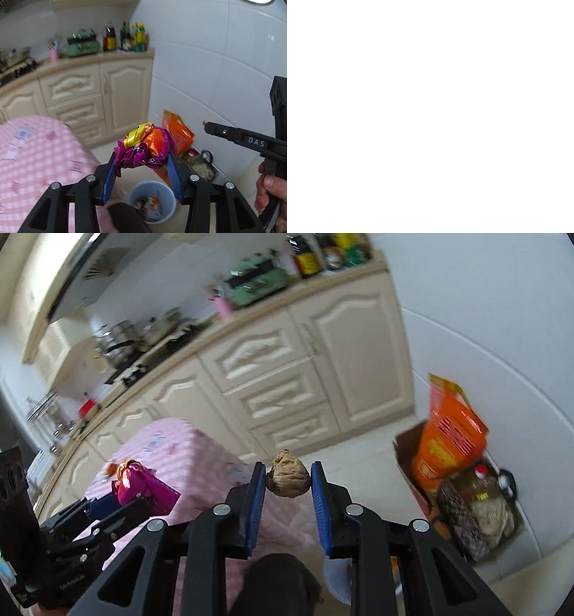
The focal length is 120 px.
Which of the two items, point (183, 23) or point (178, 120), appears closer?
point (183, 23)

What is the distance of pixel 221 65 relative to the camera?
47.4cm

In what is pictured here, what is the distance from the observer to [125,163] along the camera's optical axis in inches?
3.97

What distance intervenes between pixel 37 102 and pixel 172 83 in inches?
35.58

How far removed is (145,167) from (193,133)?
481 millimetres

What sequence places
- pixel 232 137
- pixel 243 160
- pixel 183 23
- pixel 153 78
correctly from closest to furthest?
pixel 232 137
pixel 243 160
pixel 183 23
pixel 153 78

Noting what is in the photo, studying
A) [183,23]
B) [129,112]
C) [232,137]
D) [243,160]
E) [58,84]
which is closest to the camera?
[232,137]

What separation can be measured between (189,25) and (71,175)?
81.3cm

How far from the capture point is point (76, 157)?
18.9cm

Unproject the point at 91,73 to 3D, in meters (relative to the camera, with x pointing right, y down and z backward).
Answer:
(-0.329, -0.278, -0.703)

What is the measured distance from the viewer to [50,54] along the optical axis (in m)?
0.75

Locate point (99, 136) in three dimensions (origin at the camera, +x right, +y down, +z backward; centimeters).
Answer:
(-37.5, 16.6, -100.9)

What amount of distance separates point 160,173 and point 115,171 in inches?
34.39

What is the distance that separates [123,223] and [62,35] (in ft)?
4.60

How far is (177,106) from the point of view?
82.8 cm

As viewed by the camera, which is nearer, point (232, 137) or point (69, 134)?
point (232, 137)

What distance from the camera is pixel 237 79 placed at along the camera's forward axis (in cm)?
42.6

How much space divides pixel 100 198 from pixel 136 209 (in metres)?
0.39

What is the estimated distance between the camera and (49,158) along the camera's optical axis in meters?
0.18

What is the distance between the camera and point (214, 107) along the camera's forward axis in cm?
58.1

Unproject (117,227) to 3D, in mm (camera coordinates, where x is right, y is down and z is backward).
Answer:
(-69, 300, -231)

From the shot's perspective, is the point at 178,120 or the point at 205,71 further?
the point at 178,120

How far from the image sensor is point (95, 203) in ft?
0.19
